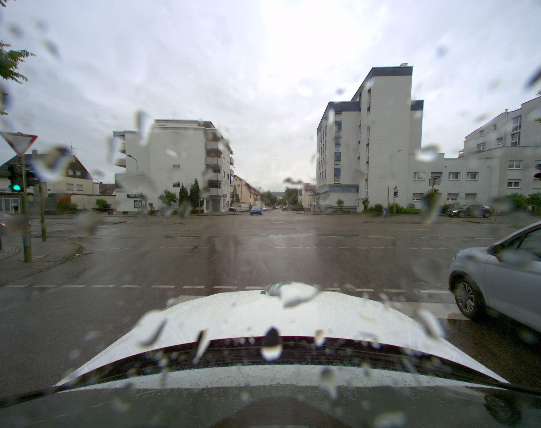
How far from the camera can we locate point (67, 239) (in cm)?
1233

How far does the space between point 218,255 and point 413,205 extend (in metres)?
33.6

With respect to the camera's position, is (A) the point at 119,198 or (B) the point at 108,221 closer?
(B) the point at 108,221

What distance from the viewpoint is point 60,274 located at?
18.2 feet

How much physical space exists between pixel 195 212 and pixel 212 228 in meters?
19.0

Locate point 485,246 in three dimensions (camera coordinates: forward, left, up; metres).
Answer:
(2.58, -2.69, -0.42)

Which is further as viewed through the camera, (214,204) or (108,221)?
(214,204)

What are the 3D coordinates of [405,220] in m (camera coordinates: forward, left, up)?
(19.67, -12.75, -0.76)

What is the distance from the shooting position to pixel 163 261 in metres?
6.76

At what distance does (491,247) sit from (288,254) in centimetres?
556

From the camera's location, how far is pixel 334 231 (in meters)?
14.3

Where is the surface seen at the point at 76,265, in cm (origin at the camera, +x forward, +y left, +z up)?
(651, 635, -167)

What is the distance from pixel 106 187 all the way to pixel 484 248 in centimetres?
8807

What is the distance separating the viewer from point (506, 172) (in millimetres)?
29672

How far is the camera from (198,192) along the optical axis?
3406cm

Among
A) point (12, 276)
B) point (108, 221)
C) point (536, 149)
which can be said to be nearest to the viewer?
point (12, 276)

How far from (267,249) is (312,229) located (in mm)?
7332

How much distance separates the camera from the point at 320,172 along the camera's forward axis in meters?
46.7

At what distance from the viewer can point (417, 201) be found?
104ft

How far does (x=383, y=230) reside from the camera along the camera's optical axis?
14519 millimetres

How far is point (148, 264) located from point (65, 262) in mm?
3469

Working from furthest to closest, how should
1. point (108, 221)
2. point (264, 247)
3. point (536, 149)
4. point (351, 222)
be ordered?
point (536, 149) → point (108, 221) → point (351, 222) → point (264, 247)

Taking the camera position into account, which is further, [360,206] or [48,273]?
[360,206]
